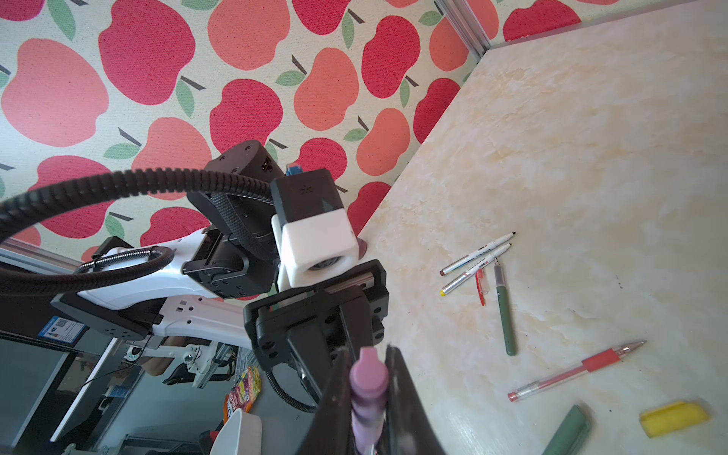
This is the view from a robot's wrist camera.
If the lilac pen seen at (367, 375) got shoved toward the green pen seen at (509, 337), would it move to the right from the camera's view? Answer: Yes
If you widened the canvas to add room next to the green cap seen at (567, 441) on the side away from the lilac pen seen at (367, 375), which edge would you extend, left or right? Answer: Right
If a conveyor moved the green cap seen at (567, 441) sideways until it reached the gripper, would it carry the green cap seen at (567, 441) left or right in the camera image? Answer: Left
If the image were rotated 180 degrees, which side would the green pen seen at (509, 337) be on, right or left? Answer: Left
